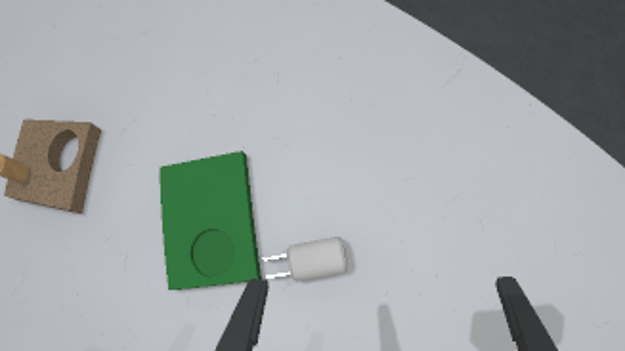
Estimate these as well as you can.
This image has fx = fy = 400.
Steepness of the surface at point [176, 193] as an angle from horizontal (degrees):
0
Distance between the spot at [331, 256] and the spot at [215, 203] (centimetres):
9.6
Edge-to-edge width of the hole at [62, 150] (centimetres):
4.0
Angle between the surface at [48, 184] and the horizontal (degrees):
0
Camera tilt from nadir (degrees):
16
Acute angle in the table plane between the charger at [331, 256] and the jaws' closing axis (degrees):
12
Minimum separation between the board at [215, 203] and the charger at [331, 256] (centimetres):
0.6
